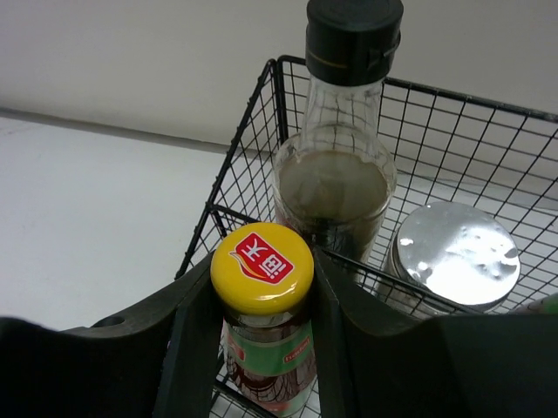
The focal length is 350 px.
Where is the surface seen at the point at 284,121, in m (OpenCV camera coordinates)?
(0.003, -0.060, 0.231)

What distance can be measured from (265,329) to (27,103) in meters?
0.663

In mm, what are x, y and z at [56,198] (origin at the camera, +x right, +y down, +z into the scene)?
(-305, -18, 463)

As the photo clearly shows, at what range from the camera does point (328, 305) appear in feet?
0.283

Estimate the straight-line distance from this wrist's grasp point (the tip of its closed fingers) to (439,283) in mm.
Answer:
81

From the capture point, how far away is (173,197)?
44.6 cm

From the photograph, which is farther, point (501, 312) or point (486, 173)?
point (486, 173)

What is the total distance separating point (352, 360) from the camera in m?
0.054

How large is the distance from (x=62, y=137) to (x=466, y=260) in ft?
1.943

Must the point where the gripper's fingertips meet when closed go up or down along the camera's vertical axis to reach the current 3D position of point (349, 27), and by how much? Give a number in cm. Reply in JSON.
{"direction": "up", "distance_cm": 7.6}

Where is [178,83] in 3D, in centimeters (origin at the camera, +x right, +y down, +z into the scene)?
(-13.3, -16.7, 44.5)

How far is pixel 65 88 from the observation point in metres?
0.516

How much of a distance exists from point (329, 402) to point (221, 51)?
1.287 feet

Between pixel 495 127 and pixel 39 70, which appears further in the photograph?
pixel 39 70

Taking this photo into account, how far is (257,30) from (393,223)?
258 millimetres

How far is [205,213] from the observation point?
0.189 m

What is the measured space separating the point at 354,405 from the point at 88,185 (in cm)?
49.8

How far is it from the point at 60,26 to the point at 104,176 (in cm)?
19.3

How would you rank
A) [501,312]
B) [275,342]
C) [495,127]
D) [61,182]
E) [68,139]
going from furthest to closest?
[68,139]
[61,182]
[495,127]
[501,312]
[275,342]

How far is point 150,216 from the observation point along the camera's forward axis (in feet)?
1.414

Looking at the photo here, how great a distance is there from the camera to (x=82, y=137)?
53.6 cm

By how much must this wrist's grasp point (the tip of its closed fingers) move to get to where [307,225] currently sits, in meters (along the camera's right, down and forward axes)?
(0.018, -0.013, 0.022)

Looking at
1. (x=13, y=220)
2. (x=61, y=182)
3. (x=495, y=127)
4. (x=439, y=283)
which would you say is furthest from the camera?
(x=61, y=182)

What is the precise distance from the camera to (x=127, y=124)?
0.539m

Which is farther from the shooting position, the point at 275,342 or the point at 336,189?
the point at 336,189

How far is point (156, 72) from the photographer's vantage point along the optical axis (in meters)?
0.442

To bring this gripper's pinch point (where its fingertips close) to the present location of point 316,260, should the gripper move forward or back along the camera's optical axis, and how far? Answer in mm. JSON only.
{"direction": "back", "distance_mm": 25}
